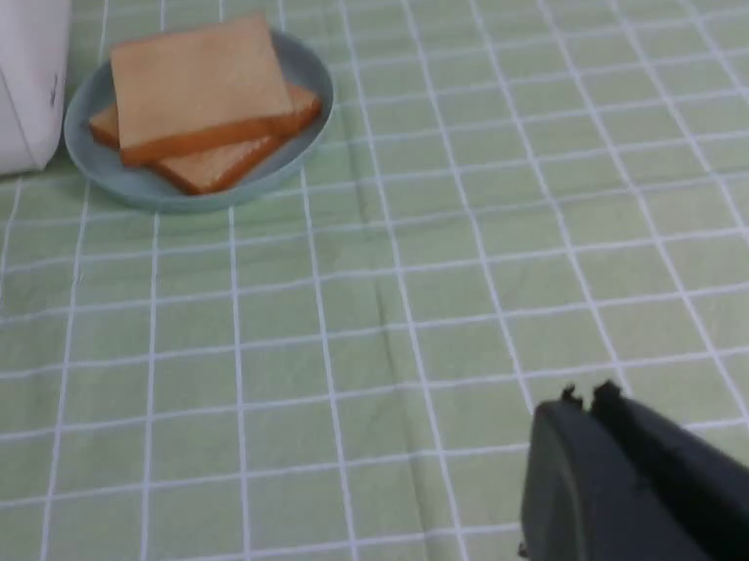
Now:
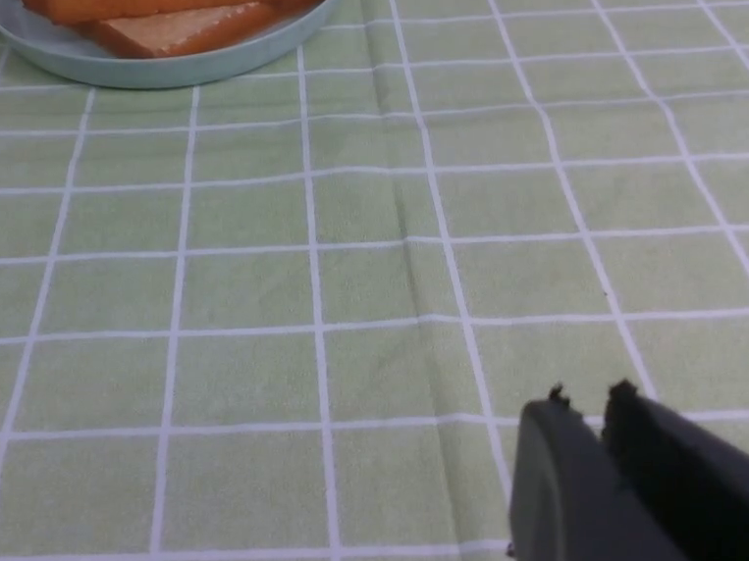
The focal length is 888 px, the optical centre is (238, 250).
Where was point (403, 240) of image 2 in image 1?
[383, 327]
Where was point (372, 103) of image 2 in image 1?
[356, 214]
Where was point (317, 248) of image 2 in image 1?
[327, 336]
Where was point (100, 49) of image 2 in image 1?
[157, 178]
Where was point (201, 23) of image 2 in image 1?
[231, 159]
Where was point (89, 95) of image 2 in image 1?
[155, 219]
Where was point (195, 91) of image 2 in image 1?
[231, 211]
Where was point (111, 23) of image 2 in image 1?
[165, 162]
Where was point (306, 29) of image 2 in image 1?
[306, 152]
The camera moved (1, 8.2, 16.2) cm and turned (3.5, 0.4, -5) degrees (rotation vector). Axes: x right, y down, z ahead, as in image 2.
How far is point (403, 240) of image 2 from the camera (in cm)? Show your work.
Match in image 1: (383, 327)
Lens distortion: small
With the camera's turn undone = (383, 327) rotated by (-3.5, -0.4, 5) degrees = (368, 394)
Shift in y = 394 − 240 = 154 px
Pixels from centre = 394 − 250 = 144 px
Depth = (focal length × move down − pixels from centre × move ahead) ÷ shift = (888 × 8.2 − 144 × 16.2) ÷ 154 = (7281.6 − 2332.8) ÷ 154 = 4948.8 ÷ 154 = 32.1 cm
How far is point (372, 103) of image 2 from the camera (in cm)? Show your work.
Match in image 1: (356, 214)
Lens distortion: small
With the camera's turn undone = (356, 214) rotated by (-3.5, -0.4, 5) degrees = (350, 278)
Shift in y = 278 − 103 = 175 px
Pixels from centre = 278 − 250 = 28 px
Depth = (focal length × move down − pixels from centre × move ahead) ÷ shift = (888 × 8.2 − 28 × 16.2) ÷ 175 = (7281.6 − 453.6) ÷ 175 = 6828 ÷ 175 = 39.0 cm
